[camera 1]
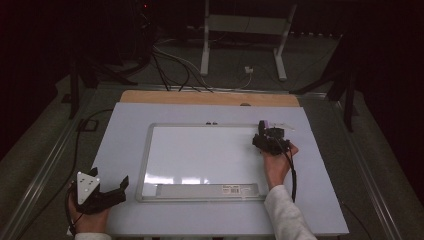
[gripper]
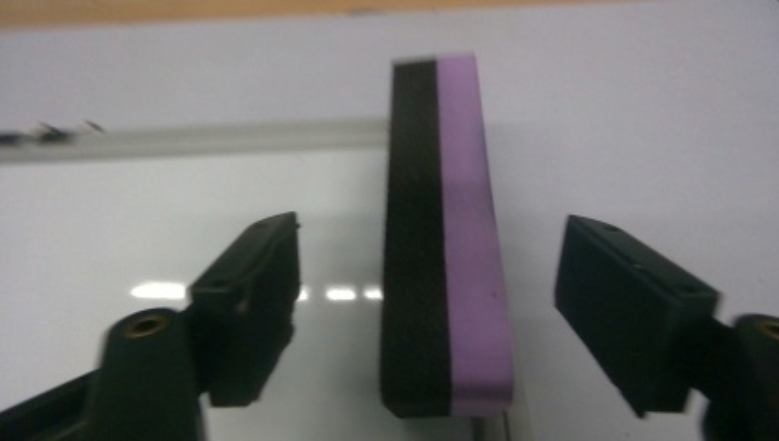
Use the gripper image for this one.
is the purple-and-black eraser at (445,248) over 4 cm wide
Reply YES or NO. NO.
